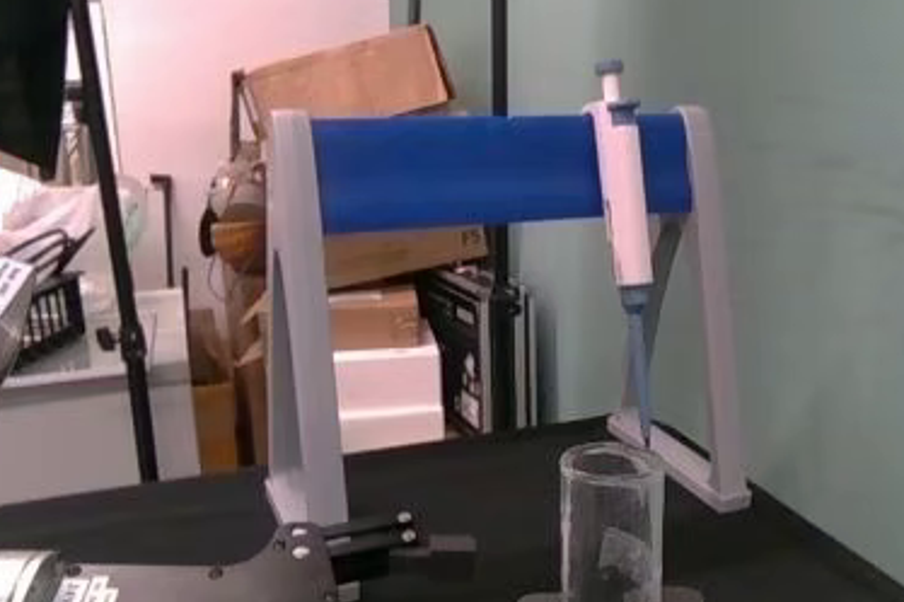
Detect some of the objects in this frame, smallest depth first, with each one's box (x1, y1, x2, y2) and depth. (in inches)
- white pipette: [585, 60, 653, 445]; 24.0 in
- white box: [334, 324, 442, 418]; 67.9 in
- white box: [341, 404, 445, 455]; 68.0 in
- cardboard box: [244, 24, 452, 133]; 69.7 in
- cardboard box: [329, 285, 421, 351]; 70.0 in
- cardboard box: [326, 227, 488, 290]; 72.2 in
- cardboard box: [189, 309, 239, 474]; 82.2 in

